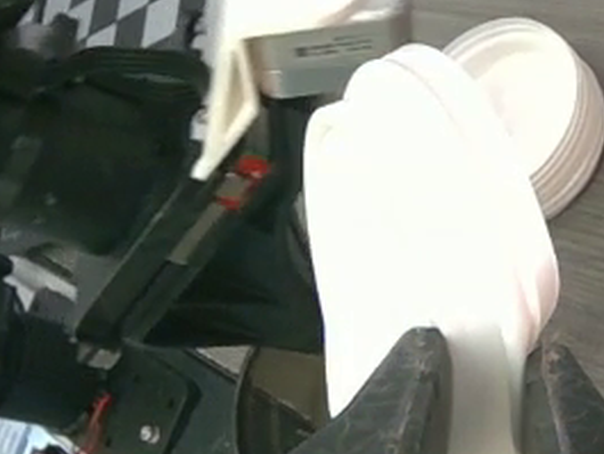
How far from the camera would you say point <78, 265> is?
0.323 m.
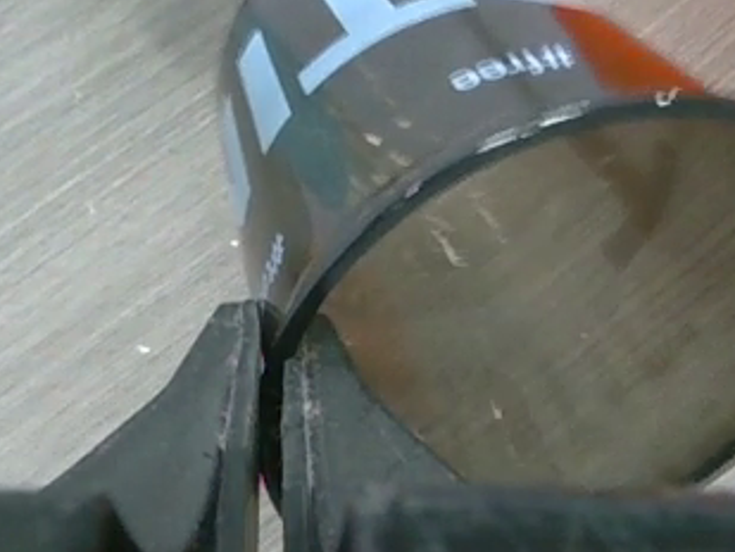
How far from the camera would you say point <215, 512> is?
0.080 m.
